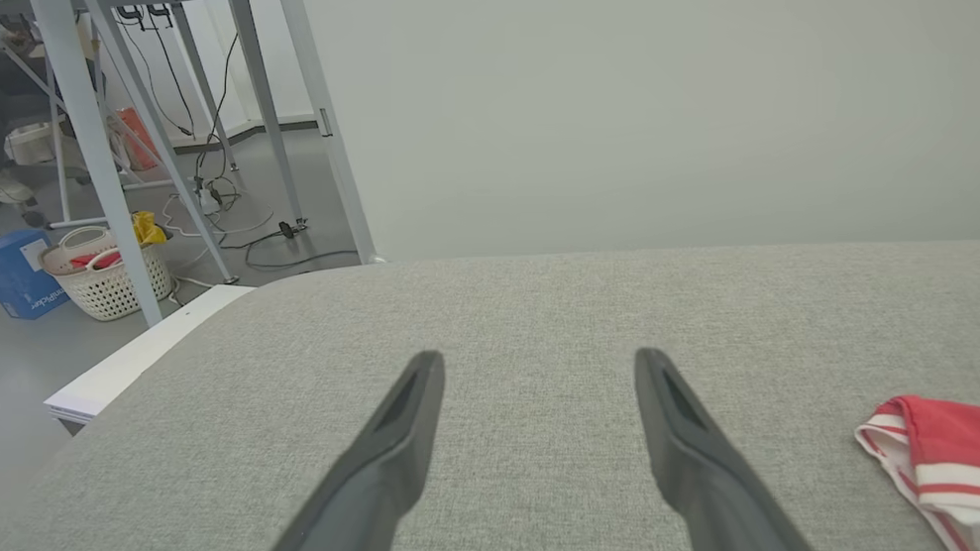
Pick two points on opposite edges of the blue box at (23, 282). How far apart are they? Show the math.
Physical size ≈ 23.4 cm
Edge pixels: (4, 235), (37, 317)
Size in the image = sqrt((37 - 4)^2 + (317 - 235)^2) = 88 px
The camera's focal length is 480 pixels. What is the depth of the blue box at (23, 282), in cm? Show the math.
Depth = focal length * physical size / size in the image = 480 * 23.4 / 88 = 127.6 cm
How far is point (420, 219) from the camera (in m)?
0.701
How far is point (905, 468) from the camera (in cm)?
20.5
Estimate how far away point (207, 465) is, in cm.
26.3
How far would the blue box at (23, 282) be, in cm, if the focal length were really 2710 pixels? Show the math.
Depth = focal length * physical size / size in the image = 2710 * 23.4 / 88 = 720.6 cm
